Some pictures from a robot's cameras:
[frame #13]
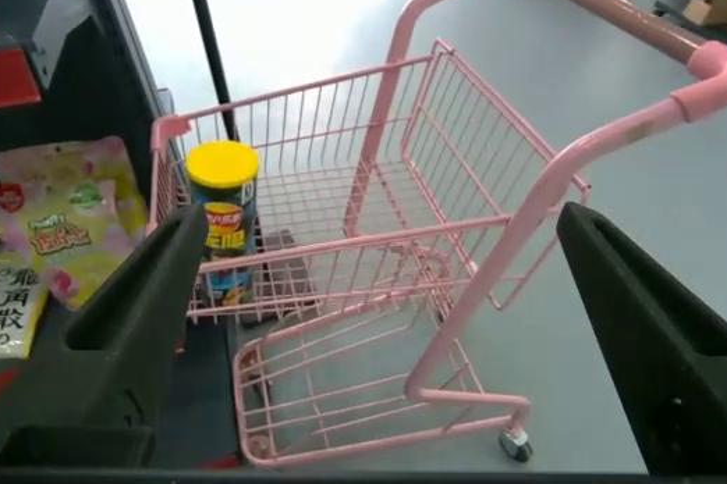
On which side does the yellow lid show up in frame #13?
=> left
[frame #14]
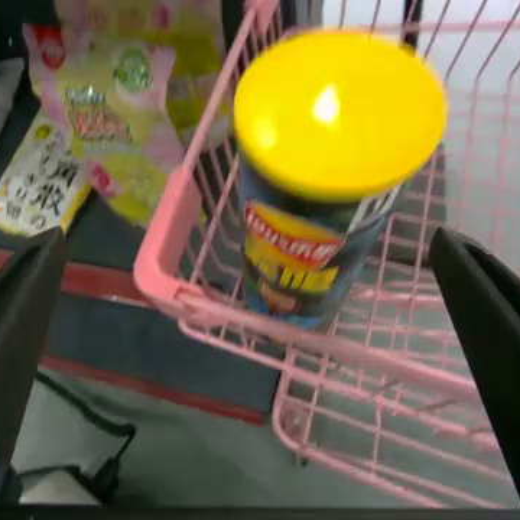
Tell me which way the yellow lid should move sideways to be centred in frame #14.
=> left
